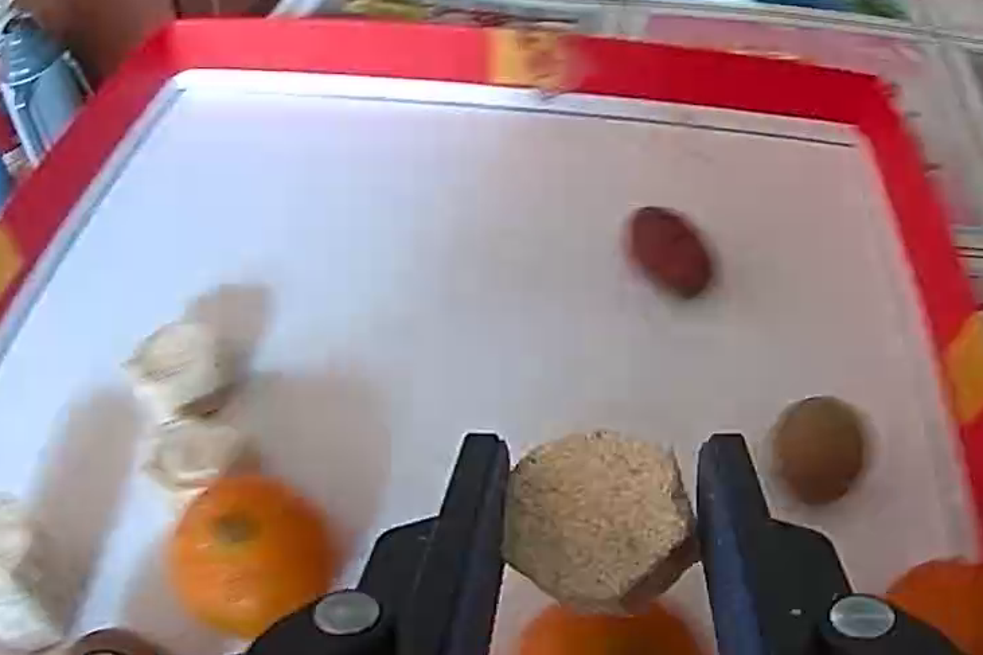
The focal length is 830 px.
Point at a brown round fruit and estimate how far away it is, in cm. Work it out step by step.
Location: (819, 444)
Opposite edges: (785, 482), (857, 410)
Size in the image = sqrt((857 - 785)**2 + (482 - 410)**2) = 102 px
Physical size ~ 2.2 cm
Depth = focal length * physical size / size in the image = 830 * 2.2 / 102 = 17.9 cm
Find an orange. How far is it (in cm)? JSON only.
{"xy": [252, 558], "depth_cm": 13.0}
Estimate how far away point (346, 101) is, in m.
0.281
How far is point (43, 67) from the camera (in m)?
1.270
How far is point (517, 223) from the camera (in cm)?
24.0
